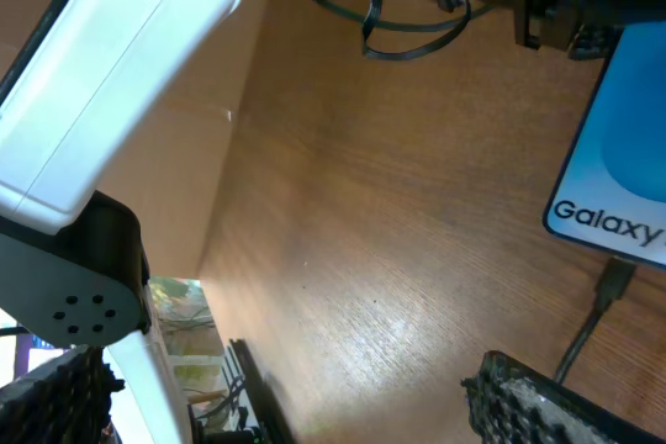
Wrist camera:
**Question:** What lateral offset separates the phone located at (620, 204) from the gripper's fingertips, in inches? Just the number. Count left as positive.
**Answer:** -6.6

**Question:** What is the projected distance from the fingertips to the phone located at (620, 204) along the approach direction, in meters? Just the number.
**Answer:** 0.118

